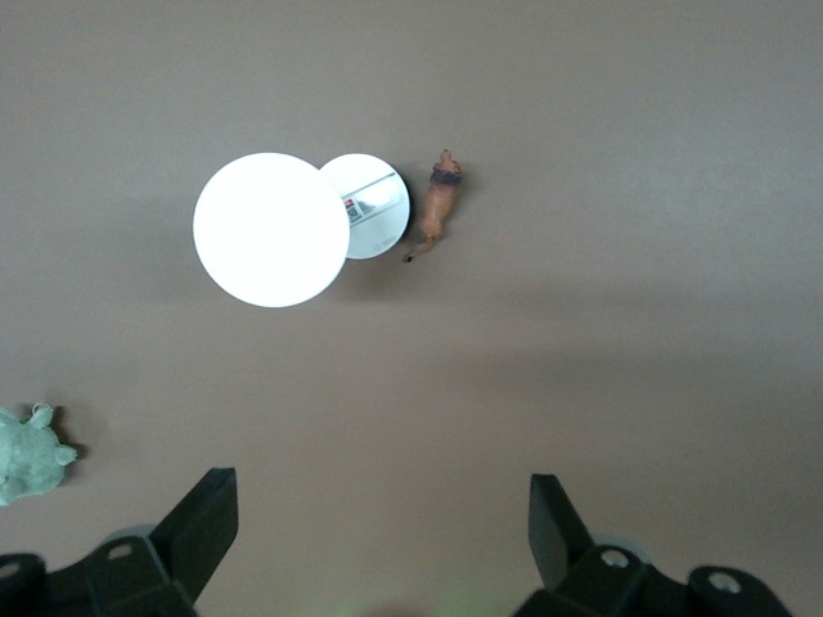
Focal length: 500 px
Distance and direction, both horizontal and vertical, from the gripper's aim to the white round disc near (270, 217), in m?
Shift 0.100 m to the left and 0.116 m up.
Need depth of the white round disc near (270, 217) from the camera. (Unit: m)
0.379 m.
